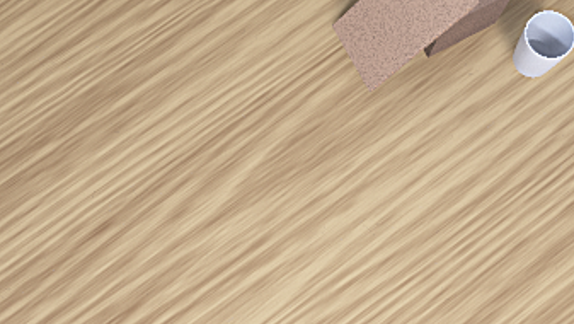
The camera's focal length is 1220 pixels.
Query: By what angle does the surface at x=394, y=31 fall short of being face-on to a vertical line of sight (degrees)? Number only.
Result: 55
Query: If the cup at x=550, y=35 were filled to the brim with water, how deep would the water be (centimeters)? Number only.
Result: 7
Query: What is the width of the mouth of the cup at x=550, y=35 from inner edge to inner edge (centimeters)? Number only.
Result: 5
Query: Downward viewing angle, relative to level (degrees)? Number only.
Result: 77
